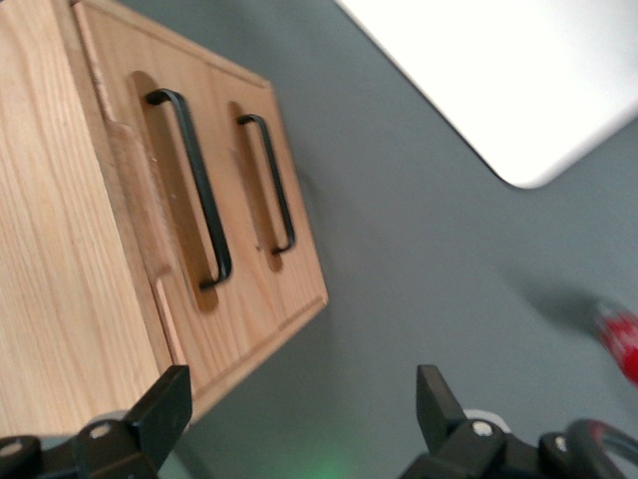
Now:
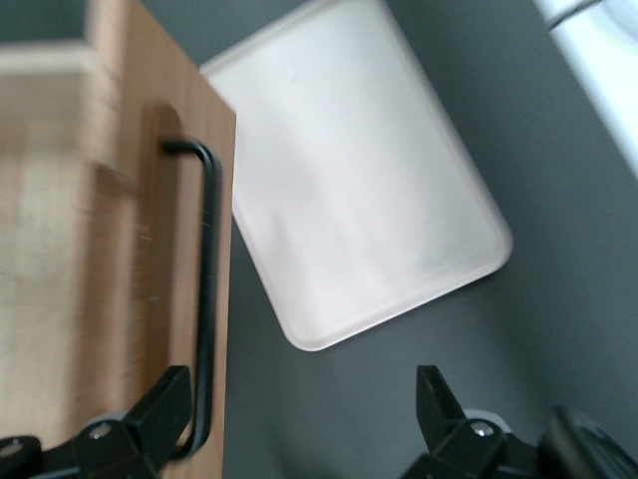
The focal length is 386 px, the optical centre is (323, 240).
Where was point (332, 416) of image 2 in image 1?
[568, 242]
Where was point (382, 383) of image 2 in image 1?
[616, 197]
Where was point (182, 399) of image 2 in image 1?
on the gripper
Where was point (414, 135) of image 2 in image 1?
out of view
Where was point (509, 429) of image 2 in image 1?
on the gripper
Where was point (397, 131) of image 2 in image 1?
out of view
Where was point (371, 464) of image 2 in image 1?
[620, 273]
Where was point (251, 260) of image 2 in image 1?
[448, 125]
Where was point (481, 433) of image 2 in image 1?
on the gripper
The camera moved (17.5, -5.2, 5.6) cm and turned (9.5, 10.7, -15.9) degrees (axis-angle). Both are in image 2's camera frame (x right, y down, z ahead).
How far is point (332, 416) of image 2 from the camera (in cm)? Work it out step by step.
Match in image 1: (568, 242)
Lens distortion: small
With the camera's turn undone = (568, 242) rotated by (-9.5, -10.7, 15.9) degrees = (465, 357)
Disparity in x = 465 - 332 = 133 px
Pixels from centre = 465 - 323 = 142 px
Depth = (focal length * move right - pixels from centre * move ahead) / disparity = (386 * 17.5 - 142 * 5.6) / 133 = (6755 - 795.2) / 133 = 5959.8 / 133 = 44.8 cm
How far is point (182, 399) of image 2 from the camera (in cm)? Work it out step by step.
Match in image 1: it moves with the camera, so can't triangulate
Depth by eye: about 13.4 cm
